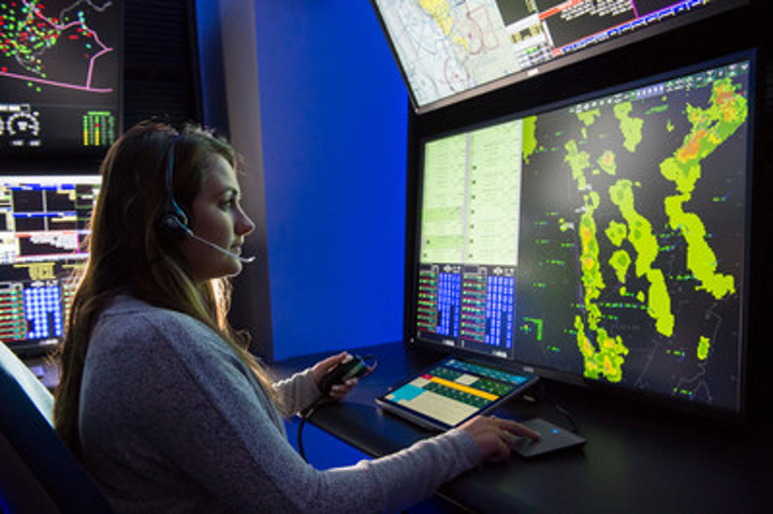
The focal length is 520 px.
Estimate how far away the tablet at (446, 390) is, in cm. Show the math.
Endpoints: (376, 401), (537, 377)
Actual span: about 29.3 cm
Span in the image = sqrt((537 - 376)^2 + (401 - 377)^2) = 163 px
Depth = focal length * actual span / span in the image = 520 * 29.3 / 163 = 93.5 cm
